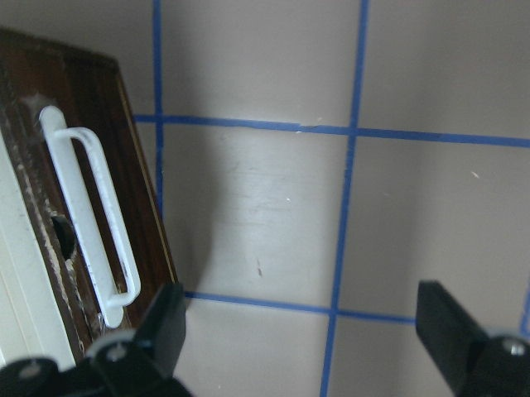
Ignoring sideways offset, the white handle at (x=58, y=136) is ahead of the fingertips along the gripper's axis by 0.181 metres.
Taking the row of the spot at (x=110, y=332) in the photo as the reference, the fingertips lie above it.
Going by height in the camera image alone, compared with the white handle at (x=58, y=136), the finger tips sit lower.
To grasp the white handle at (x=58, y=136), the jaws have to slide left.
